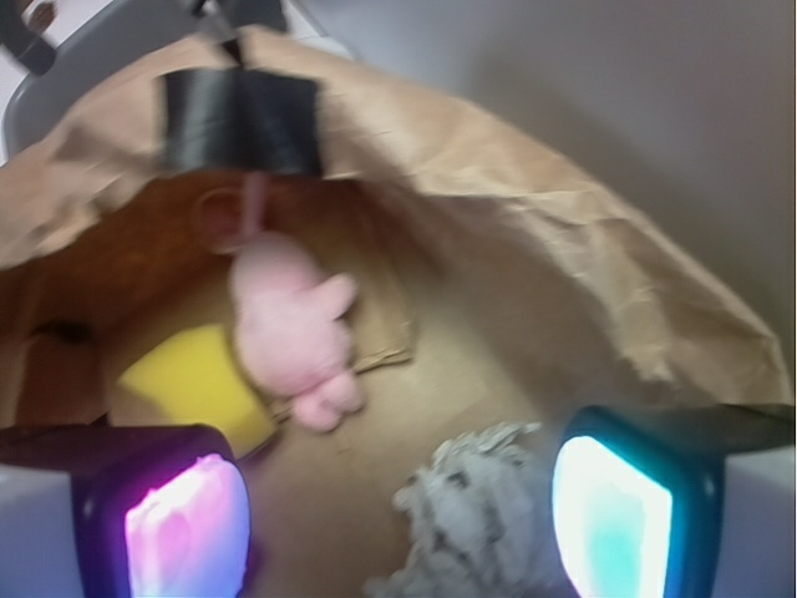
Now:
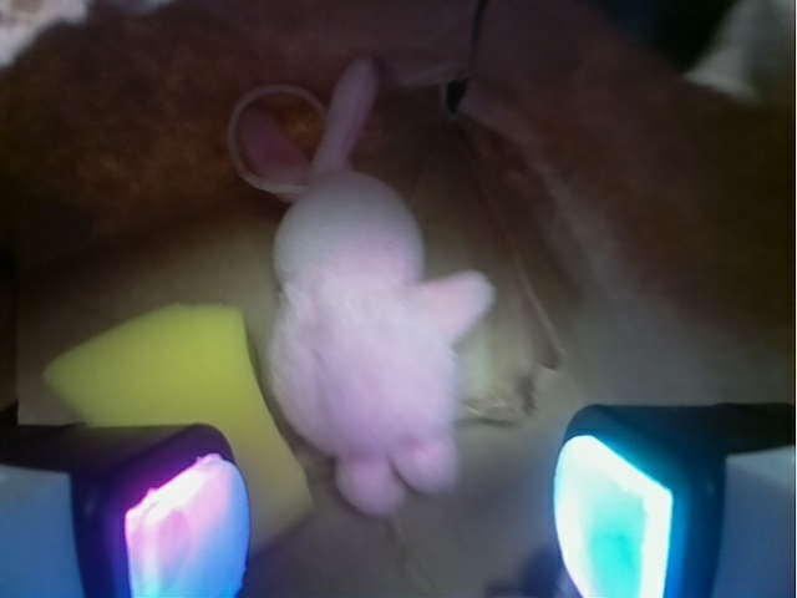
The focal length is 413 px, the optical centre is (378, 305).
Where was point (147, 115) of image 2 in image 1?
[148, 223]
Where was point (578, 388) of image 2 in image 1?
[450, 331]
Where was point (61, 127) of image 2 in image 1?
[100, 244]
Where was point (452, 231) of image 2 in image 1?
[351, 247]
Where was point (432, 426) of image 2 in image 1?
[327, 367]
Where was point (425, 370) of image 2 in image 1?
[314, 336]
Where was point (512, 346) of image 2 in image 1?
[398, 314]
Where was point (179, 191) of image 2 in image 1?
[179, 262]
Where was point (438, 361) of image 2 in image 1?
[321, 330]
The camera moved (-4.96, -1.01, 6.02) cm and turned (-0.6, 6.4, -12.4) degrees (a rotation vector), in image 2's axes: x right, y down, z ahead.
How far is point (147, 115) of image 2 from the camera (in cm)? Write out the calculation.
Match in image 1: (148, 223)
Lens distortion: too large to triangulate
Depth by eye: about 10.7 cm
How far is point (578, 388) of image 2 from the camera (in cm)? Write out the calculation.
Match in image 1: (450, 331)
Lens distortion: small
Corrected for the turn = (450, 331) rotated by (0.6, -6.4, 12.4) degrees = (397, 336)
Shift in x = 397 - 578 = -181 px
Pixels from centre = 397 - 378 = 19 px
Depth = (focal length * move right - pixels from centre * move ahead) / shift = (413 * (-4.96) - 19 * 6.02) / (-181) = (-2048.48 - 114.38) / (-181) = -2162.86 / (-181) = 11.9 cm
